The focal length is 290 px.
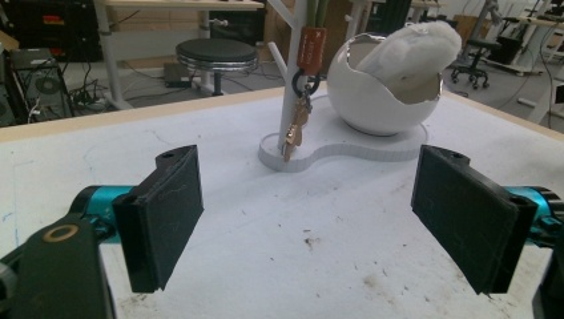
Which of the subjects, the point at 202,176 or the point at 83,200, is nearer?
the point at 83,200

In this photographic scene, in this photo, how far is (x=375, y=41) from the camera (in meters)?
0.348

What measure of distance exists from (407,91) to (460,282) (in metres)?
0.228

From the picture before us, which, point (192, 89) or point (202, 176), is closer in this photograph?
point (202, 176)

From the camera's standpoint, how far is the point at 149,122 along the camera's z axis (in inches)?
13.60

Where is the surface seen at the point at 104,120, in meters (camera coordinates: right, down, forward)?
(-0.210, -0.047, 0.339)

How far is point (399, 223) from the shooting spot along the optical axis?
0.253 metres

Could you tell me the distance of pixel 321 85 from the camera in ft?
1.798

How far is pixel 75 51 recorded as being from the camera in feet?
6.836

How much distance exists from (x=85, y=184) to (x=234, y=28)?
109.75 inches

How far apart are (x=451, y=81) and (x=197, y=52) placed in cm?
321.3

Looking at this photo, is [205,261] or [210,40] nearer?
[205,261]

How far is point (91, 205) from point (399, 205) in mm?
259

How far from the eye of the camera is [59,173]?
0.253 metres

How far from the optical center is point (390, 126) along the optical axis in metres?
0.332

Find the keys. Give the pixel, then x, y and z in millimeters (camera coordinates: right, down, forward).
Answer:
[297, 125], at (15, -33, 283)

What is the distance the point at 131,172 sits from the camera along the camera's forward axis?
26.6cm

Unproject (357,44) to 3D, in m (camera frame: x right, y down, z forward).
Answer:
(0.091, -0.141, 0.351)
